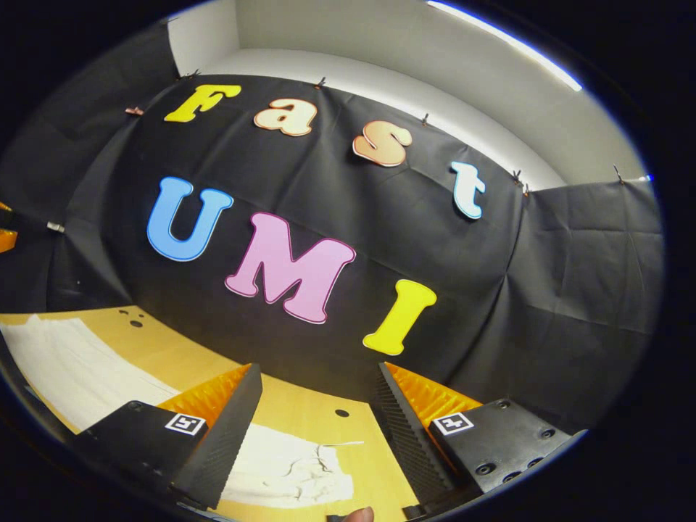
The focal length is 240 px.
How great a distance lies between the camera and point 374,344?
2.456 ft

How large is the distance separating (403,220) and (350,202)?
0.624ft

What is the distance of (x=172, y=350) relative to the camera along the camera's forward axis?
575mm

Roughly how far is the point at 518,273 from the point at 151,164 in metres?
1.637

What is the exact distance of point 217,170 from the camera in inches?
26.95

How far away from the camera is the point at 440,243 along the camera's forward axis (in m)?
0.783

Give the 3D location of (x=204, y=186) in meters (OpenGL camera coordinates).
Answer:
(-0.503, 0.309, -0.675)

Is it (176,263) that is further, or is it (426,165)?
(426,165)

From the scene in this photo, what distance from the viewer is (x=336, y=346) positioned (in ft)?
2.425

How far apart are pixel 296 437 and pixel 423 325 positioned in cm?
57.9

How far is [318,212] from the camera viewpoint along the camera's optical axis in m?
0.731

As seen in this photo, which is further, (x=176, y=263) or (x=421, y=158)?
(x=421, y=158)

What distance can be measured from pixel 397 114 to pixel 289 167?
0.600m

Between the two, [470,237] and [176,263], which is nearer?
[176,263]

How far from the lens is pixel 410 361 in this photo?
77.1cm

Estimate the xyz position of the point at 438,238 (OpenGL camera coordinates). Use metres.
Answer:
(0.323, 0.089, -0.783)

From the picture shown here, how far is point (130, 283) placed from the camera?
2.048 feet

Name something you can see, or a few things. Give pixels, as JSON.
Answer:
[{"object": "trousers", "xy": [71, 370]}]
